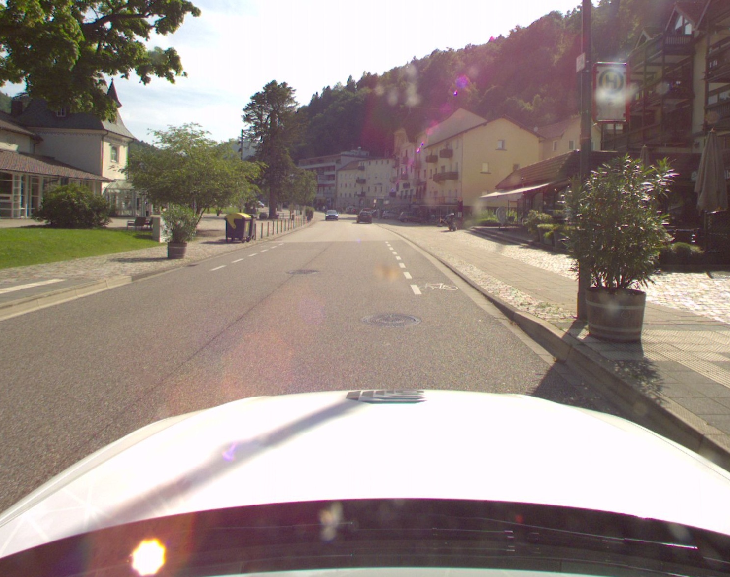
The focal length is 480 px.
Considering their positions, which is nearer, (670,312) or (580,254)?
(580,254)

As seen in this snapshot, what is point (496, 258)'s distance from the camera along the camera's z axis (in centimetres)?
1516

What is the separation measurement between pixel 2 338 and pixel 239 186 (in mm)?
22508

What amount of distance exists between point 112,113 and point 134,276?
13.2 m

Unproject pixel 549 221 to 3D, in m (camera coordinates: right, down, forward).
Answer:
(8.10, -2.90, 20.48)

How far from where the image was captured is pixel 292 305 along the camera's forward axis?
8057 mm

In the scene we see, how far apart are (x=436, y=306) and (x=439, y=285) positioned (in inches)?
81.6

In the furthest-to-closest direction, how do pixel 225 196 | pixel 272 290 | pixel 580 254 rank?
pixel 225 196
pixel 272 290
pixel 580 254

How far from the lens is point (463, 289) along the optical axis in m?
9.43

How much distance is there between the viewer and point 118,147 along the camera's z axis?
46.8 metres

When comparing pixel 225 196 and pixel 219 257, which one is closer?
pixel 219 257

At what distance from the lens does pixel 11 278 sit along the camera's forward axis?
9839mm

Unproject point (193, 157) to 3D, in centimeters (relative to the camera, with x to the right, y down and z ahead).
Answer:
(-987, -746, 2697)

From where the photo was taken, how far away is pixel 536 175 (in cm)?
2748

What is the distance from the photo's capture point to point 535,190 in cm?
2927

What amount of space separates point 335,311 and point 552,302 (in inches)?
135

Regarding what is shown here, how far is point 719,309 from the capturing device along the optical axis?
682cm

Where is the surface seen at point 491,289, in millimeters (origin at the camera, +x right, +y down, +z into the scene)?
(2439, -9, 9288)

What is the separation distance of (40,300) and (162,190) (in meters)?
20.5

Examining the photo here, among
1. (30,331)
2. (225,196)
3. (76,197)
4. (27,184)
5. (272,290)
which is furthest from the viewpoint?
(27,184)

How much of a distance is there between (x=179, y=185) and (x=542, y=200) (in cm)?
2505

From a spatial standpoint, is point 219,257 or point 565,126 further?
point 565,126

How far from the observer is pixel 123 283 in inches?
422
